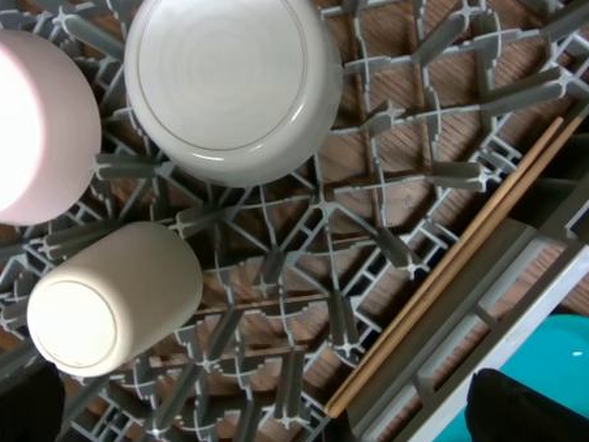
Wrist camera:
1. Measured from the camera, is the white bowl at (232, 60) closer or farther than the teal tray at (576, 363)?
closer
2. depth relative to the camera, the small cup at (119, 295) vs the teal tray at (576, 363): farther or closer?
closer
3. To place the teal tray at (576, 363) at the small cup, which direction across the image would it travel, left or right?
left
4. To end up at the white bowl at (232, 60), should the small cup be nudged left or right?
right
